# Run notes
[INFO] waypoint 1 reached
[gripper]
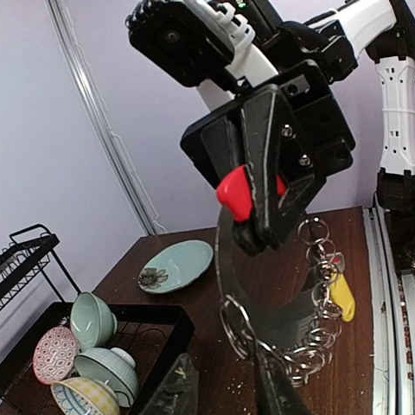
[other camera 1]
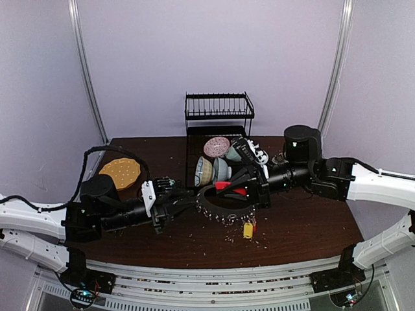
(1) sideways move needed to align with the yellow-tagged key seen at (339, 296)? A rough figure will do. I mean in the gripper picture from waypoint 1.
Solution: Roughly 8 centimetres to the right.
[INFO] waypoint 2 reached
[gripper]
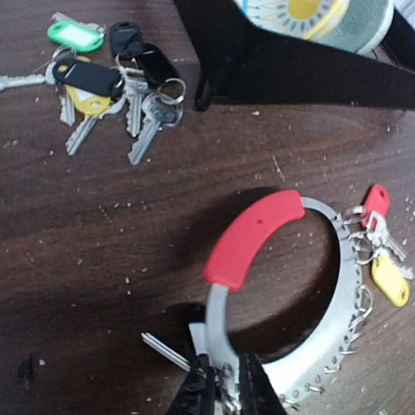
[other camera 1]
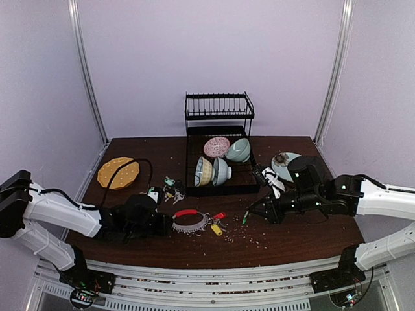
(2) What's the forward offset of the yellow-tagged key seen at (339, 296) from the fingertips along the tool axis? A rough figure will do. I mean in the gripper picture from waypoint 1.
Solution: 9 centimetres along the approach axis.
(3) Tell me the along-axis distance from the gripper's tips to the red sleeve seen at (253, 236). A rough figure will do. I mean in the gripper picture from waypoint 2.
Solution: Around 5 centimetres to go.
